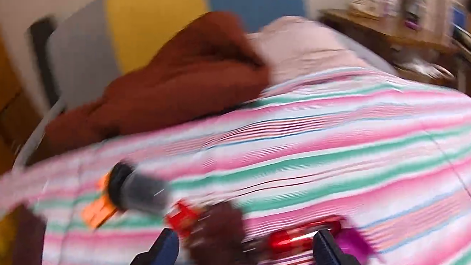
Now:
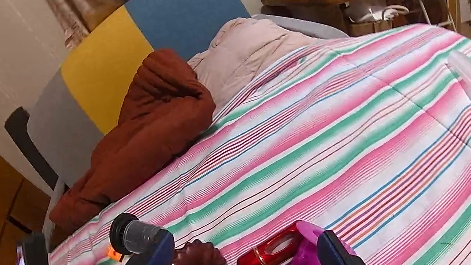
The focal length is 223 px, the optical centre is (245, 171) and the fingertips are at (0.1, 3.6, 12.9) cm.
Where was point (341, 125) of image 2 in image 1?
[381, 147]
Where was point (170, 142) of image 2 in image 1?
[209, 99]
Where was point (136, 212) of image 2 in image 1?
[148, 154]
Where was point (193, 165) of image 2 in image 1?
[227, 130]
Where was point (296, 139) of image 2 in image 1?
[340, 143]
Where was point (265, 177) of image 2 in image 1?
[304, 165]
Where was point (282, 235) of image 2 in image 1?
[316, 224]
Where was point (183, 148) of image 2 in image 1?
[220, 110]
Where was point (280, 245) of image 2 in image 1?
[311, 232]
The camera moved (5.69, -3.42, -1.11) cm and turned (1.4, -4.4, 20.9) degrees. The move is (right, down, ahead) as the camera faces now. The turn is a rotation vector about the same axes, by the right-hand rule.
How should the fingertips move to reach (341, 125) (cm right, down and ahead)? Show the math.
In image 1: (381, 147)
Lens distortion: too large to triangulate
Depth ≈ 24.8 cm
Right of the camera ≈ 11.7 cm
Down from the camera ≈ -5.6 cm
From the fingertips = (right, down, depth) - fingertips = (11.7, -5.6, 24.8) - (0.1, 3.6, 12.9) = (11.6, -9.2, 11.9) cm
Between the fingers? no
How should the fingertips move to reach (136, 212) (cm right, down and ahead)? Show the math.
In image 1: (148, 154)
Lens distortion: too large to triangulate
Depth ≈ 32.0 cm
Right of the camera ≈ -17.2 cm
Down from the camera ≈ 6.6 cm
From the fingertips = (right, down, depth) - fingertips = (-17.2, 6.6, 32.0) - (0.1, 3.6, 12.9) = (-17.3, 3.0, 19.1) cm
Between the fingers? no
